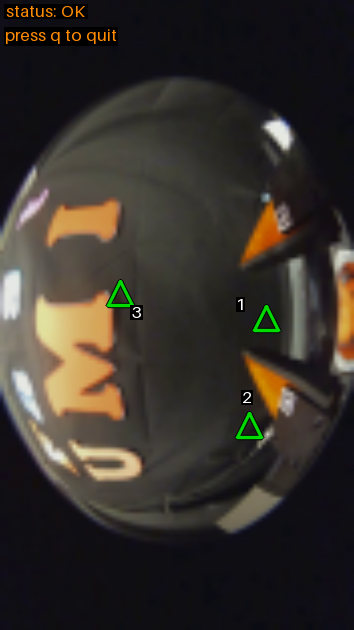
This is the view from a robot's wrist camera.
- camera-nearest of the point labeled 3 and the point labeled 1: The point labeled 3
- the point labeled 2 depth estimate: 66.3 cm
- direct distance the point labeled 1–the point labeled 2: 65.3 cm
